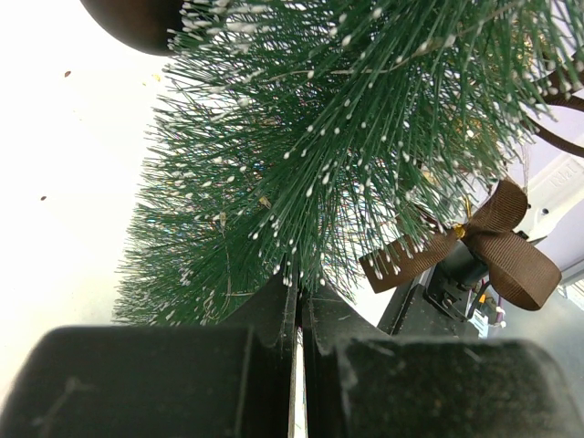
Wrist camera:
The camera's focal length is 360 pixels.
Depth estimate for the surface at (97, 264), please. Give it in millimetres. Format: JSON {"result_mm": 318}
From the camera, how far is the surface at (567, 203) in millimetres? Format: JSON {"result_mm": 412}
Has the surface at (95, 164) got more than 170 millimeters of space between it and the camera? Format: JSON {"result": true}
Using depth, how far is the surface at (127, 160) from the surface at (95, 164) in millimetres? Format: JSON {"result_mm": 35}
